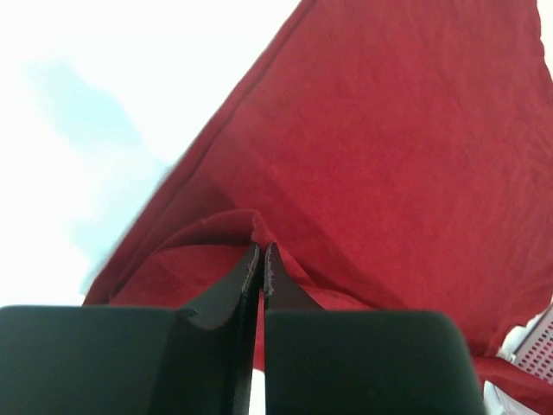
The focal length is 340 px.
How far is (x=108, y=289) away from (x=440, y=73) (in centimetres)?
27.3

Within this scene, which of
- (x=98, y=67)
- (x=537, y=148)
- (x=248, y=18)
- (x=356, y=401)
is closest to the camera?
(x=356, y=401)

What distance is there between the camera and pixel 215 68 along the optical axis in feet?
0.56

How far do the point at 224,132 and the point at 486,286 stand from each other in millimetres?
432

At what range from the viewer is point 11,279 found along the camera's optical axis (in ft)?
0.52

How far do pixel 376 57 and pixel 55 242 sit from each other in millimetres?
215

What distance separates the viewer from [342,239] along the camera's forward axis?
266 millimetres

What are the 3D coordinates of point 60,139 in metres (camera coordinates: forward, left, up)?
(0.148, 0.095, 0.031)

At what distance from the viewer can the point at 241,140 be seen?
19.3cm

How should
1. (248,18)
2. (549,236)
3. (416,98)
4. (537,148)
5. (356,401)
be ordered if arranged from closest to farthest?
(356,401) → (248,18) → (416,98) → (537,148) → (549,236)

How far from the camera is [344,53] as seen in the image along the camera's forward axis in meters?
0.21

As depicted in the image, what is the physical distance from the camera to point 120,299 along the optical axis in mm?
184

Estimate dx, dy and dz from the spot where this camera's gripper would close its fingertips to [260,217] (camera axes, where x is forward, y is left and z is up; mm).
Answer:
(61, 4, 12)

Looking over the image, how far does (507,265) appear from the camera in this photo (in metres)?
0.47

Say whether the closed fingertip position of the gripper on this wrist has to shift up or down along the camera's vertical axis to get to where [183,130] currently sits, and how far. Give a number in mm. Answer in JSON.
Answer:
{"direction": "up", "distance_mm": 58}

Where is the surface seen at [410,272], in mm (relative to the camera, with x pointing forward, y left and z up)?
(337, -134, -62)

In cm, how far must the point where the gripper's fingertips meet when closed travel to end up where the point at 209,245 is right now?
5.9

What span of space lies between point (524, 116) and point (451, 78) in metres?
0.14

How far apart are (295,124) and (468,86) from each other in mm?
174

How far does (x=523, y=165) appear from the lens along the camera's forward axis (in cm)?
38.4

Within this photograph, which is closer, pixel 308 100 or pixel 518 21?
pixel 308 100

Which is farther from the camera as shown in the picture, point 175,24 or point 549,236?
point 549,236

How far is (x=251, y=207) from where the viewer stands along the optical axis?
0.21m

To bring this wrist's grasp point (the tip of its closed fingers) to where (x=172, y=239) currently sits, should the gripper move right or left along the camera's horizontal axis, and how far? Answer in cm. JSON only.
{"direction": "left", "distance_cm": 5.3}

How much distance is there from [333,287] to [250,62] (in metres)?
0.19

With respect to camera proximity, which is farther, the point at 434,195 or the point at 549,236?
the point at 549,236

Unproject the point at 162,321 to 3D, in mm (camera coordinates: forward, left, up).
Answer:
(34, 11, -11)
